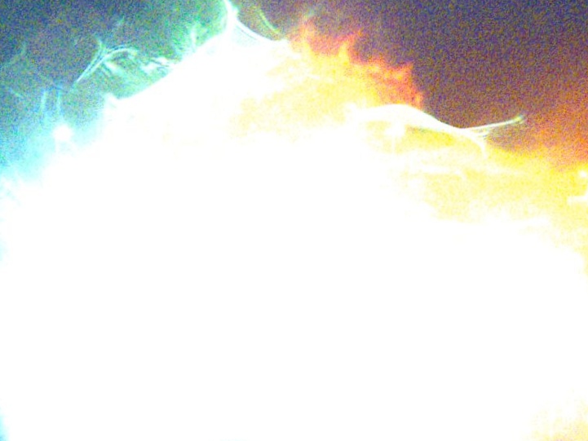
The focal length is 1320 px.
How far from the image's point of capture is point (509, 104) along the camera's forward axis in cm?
5500

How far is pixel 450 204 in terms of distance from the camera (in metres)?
55.5

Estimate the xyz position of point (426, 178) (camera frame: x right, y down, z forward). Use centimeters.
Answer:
(559, -169, 5543)

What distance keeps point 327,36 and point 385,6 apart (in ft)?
8.80

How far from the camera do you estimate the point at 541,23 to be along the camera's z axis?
179 ft

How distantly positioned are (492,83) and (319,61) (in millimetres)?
7268

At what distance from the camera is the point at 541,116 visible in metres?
54.8

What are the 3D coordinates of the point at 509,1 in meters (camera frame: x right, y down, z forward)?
(8.95, -8.68, 54.60)

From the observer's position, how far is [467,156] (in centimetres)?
5543

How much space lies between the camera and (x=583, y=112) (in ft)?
177

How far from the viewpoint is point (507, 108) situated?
55051 mm

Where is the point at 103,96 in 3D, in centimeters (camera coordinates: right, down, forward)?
(-298, -185, 2095)

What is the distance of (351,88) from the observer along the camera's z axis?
55699 millimetres

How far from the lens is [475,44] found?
55.0m
